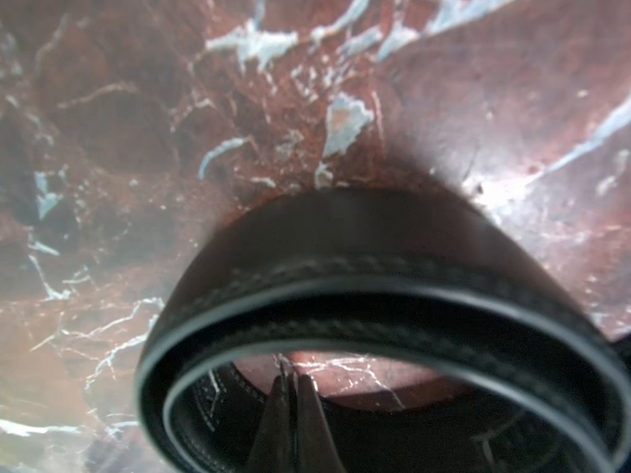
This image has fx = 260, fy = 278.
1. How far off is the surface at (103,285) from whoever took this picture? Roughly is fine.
about 94 mm
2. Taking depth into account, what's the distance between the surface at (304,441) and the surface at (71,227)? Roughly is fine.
about 94 mm
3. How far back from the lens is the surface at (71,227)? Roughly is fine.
about 81 mm
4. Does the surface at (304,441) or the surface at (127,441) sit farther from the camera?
the surface at (127,441)
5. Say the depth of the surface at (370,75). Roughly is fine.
about 59 mm
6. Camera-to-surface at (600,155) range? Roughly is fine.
about 67 mm
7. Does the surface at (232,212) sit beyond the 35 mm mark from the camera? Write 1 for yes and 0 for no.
1
